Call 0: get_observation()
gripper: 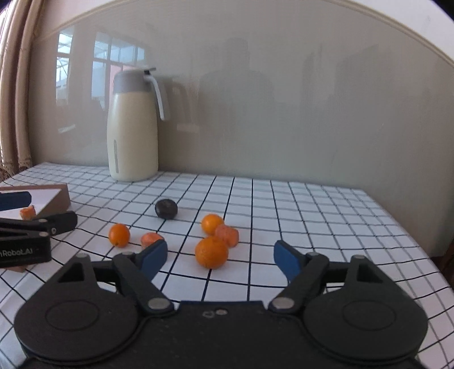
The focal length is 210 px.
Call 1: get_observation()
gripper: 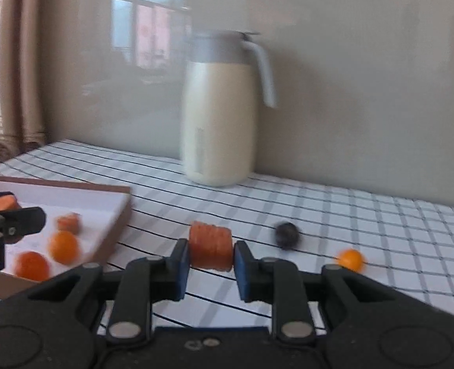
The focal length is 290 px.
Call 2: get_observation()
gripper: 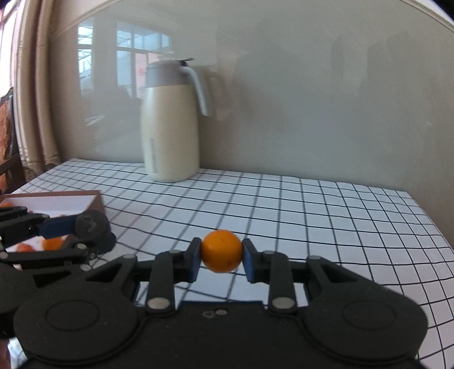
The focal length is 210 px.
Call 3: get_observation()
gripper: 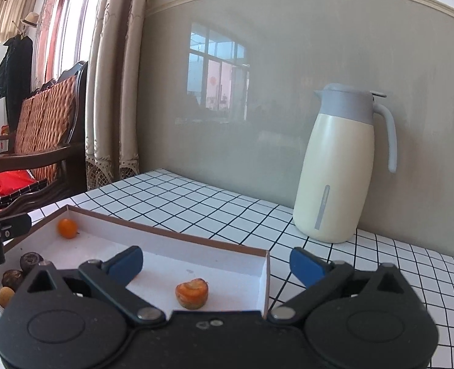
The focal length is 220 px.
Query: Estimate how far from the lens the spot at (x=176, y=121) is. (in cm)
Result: ~62.8 centimetres
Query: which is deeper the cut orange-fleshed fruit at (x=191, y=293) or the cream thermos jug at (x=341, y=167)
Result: the cream thermos jug
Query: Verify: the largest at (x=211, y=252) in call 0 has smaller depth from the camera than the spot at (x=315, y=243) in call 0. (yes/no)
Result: yes
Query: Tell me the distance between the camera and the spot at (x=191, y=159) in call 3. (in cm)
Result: ~62.8 centimetres
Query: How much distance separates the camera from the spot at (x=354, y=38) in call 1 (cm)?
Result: ~45.1 centimetres
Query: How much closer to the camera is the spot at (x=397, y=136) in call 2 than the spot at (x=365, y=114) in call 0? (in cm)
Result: 6.8 centimetres
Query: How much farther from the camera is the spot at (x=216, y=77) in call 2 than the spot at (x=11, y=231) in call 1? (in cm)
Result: 30.8 centimetres
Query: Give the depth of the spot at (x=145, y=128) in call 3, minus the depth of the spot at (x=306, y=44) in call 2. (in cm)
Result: 34.0 centimetres
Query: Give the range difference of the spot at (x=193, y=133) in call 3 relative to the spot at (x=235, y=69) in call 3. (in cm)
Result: ~10.5 centimetres
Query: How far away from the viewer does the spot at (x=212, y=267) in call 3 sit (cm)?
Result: ~28.8 centimetres
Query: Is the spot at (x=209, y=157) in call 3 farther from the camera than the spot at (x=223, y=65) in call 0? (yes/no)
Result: yes
